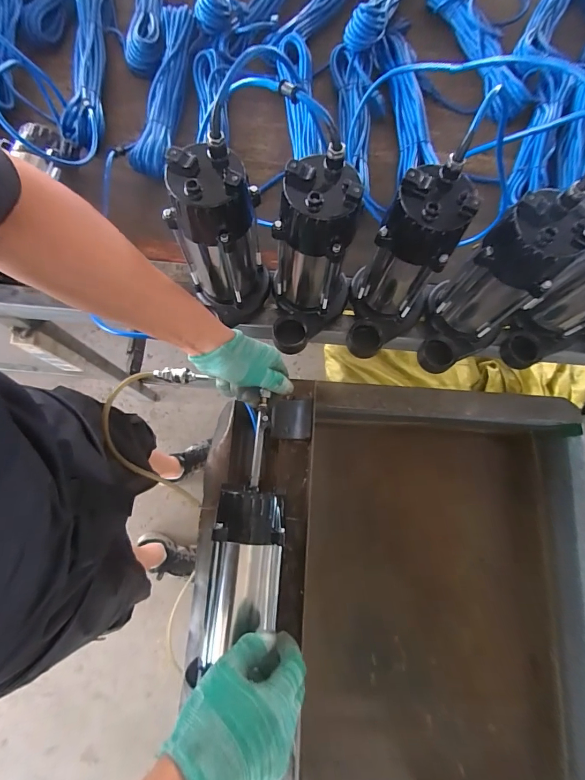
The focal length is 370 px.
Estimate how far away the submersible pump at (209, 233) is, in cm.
49.0
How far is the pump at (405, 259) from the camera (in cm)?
48.6
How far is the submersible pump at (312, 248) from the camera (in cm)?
48.7
